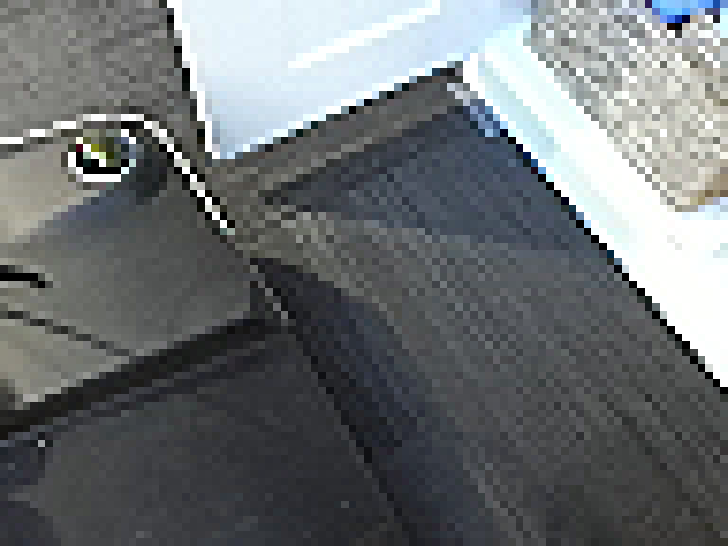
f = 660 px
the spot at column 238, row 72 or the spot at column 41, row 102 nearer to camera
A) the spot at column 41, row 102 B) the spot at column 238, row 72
B) the spot at column 238, row 72
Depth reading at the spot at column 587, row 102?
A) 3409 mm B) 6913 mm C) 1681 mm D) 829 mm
D) 829 mm
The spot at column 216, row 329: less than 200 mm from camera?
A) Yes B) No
B) No
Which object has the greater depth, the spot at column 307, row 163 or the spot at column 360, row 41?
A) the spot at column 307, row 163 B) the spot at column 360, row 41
A) the spot at column 307, row 163
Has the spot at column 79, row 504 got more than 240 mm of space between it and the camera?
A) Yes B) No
A) Yes
